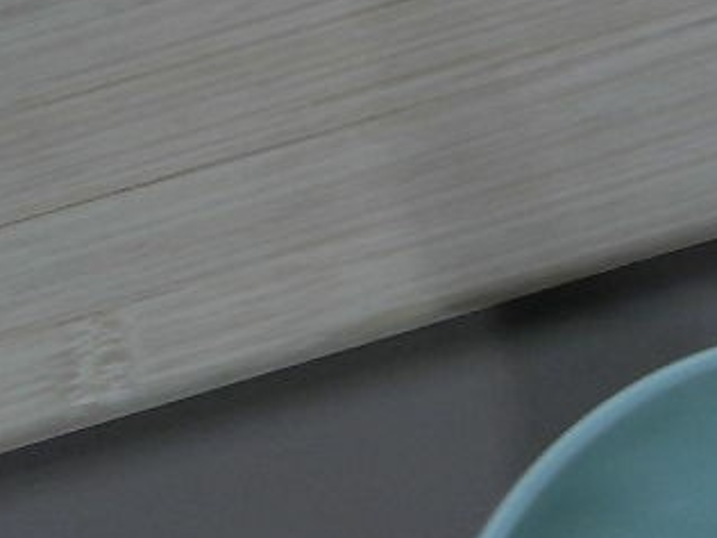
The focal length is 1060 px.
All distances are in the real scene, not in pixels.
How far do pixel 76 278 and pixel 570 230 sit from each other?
0.324ft

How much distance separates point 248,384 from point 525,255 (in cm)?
6.4

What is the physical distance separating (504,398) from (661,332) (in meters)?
0.035

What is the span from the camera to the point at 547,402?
22.0 cm

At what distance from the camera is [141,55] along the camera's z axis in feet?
0.709

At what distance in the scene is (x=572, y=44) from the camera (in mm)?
214

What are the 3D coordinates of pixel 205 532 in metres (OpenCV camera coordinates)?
(-0.031, 0.054, 0.219)

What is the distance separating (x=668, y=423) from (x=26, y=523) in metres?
0.130

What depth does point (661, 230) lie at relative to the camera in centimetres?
20.9

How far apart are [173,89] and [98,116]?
0.64 inches

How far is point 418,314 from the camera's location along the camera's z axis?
0.209 m

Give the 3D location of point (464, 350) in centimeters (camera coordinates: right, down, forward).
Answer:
(2.2, 1.7, 22.2)

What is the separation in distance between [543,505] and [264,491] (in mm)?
60

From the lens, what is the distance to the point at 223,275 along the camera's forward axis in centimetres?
20.9

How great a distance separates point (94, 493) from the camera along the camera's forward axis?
0.723 feet

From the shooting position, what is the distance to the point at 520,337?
222 millimetres

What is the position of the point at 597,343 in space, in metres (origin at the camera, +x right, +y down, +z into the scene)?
(0.050, 0.016, 0.222)

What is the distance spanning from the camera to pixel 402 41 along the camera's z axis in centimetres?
21.5
